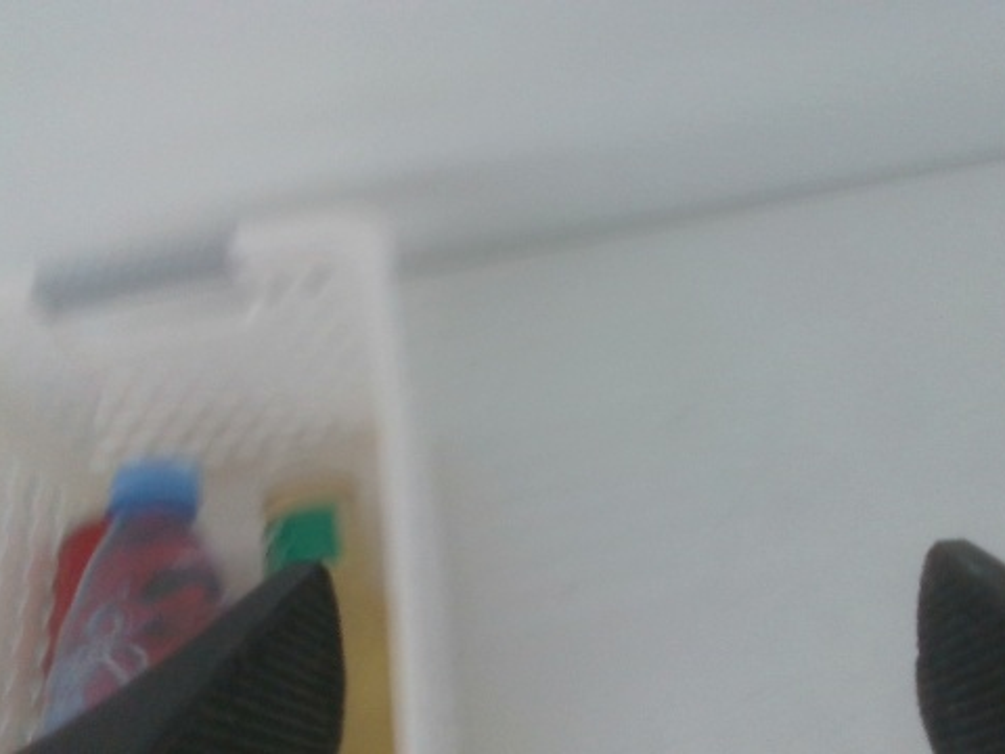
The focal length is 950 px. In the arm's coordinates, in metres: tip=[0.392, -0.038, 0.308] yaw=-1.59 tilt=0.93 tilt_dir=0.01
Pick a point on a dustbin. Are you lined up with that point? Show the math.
Dustbin: at (386, 422)
Spot straight below the gripper: below the picture
Error right in the picture ≈ -0.083 m
Error up in the picture ≈ 0.118 m
Picture right, in the arm's axes = (cos(yaw), sin(yaw)) = (cos(-1.59), sin(-1.59)) = (-0.019, -1.000)
Picture up, in the arm's axes = (-sin(yaw), cos(yaw)) = (1.000, -0.019)
Move = error right × picture right + error up × picture up = -0.083 × (-0.019, -1.000) + 0.118 × (1.000, -0.019) = (0.120, 0.081) m
Goal = tip + move = (0.392, -0.038) + (0.120, 0.081) = (0.512, 0.043) m
Length of the move = √(0.120² + 0.081²) = 0.145 m
Lined up (within 0.02 m)? 0.145 ≥ 0.02, so no
